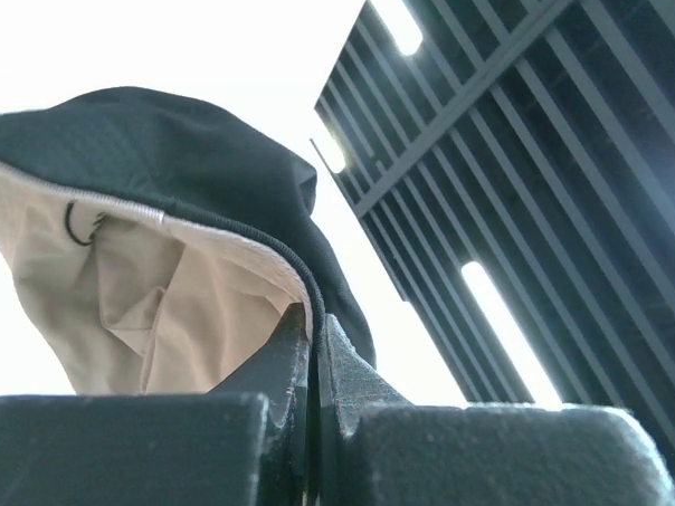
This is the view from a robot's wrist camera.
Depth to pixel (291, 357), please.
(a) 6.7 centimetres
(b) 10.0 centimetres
b
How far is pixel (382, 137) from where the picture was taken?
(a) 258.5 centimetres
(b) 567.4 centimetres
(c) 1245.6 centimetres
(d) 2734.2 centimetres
a
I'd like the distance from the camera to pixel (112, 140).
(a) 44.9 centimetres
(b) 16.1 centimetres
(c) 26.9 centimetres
b
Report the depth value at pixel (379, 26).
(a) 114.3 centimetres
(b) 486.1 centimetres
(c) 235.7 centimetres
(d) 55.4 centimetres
c
